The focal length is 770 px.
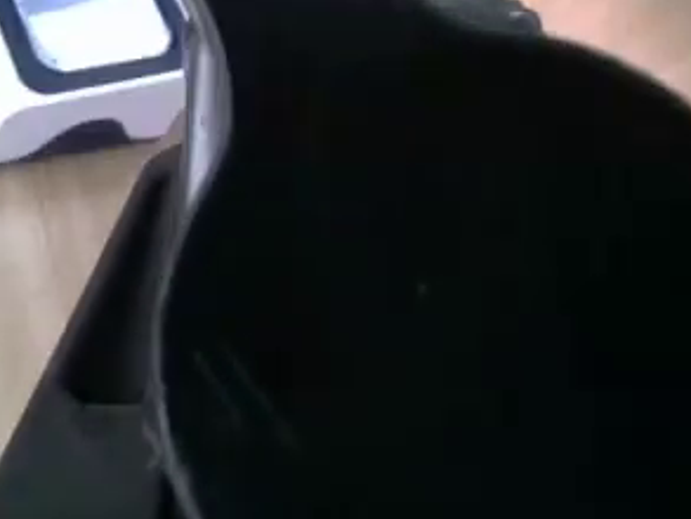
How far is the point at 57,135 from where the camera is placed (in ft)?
1.124

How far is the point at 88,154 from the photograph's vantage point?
1.263 feet

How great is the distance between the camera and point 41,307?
0.343 metres

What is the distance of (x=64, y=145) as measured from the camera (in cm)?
35.5

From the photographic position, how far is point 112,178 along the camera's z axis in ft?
1.275

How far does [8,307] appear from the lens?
0.333m

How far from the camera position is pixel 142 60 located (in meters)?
0.344

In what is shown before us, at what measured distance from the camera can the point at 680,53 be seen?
1.529ft
